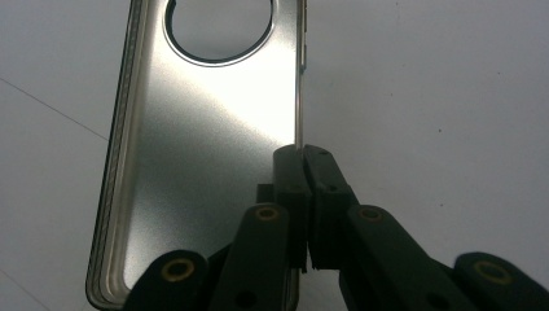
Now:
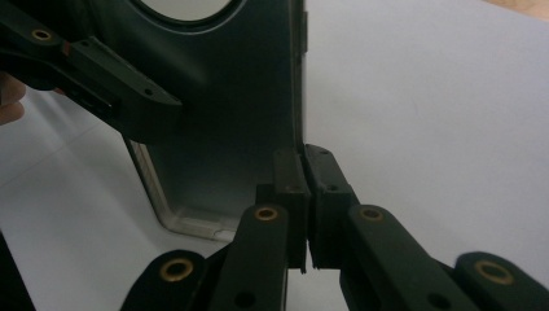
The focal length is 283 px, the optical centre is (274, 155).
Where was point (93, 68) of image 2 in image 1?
moved
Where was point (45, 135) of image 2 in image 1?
out of view
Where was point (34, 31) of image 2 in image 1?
moved
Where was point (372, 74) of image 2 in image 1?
out of view
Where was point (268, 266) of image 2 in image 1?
on the gripper
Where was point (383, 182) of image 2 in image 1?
[107, 93]
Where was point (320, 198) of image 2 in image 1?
on the gripper
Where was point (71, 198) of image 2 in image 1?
out of view
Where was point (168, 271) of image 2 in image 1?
on the gripper
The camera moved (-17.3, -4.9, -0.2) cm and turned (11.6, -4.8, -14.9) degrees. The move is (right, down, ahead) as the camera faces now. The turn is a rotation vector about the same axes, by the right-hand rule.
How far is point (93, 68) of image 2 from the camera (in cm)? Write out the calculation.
Same point in image 1: it moved, so can't triangulate
Estimated depth: about 9.2 cm
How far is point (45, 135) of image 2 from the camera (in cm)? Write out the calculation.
Same point in image 1: out of view, so can't triangulate
Estimated depth: about 26.0 cm
